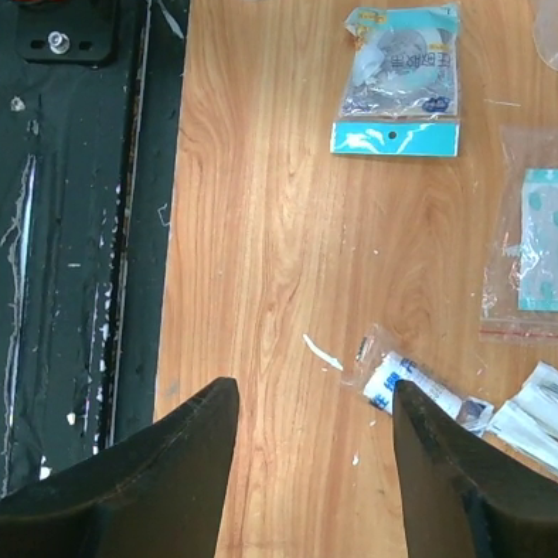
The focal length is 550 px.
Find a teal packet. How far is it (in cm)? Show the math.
Location: (402, 94)
Opposite edges: (349, 80), (458, 80)
Apparent span = 458 - 349 = 109 px
True span ≈ 6.8 cm
Distance = focal length × true span / apparent span = 550 × 6.8 / 109 = 34.3 cm
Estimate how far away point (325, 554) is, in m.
0.354
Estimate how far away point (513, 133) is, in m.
0.340
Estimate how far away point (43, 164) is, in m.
0.378
